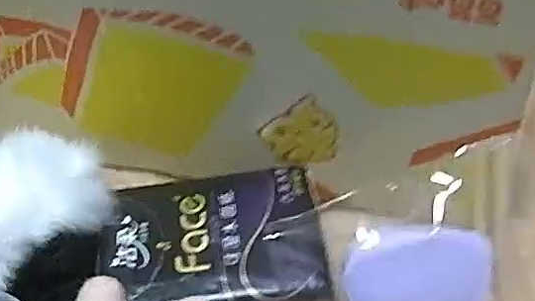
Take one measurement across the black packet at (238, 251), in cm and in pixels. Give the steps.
True size ≈ 6.3 cm
Opposite edges: (95, 271), (322, 240)
Apparent size = √((322 − 95)² + (271 − 240)²) = 229 px
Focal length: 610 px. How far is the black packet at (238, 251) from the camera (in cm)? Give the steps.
Distance = focal length × true size ÷ apparent size = 610 × 6.3 ÷ 229 = 16.8 cm
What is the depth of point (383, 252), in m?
0.148
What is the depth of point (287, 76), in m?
0.159
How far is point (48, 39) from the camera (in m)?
0.175
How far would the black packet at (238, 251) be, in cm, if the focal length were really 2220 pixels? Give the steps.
Distance = focal length × true size ÷ apparent size = 2220 × 6.3 ÷ 229 = 61.1 cm
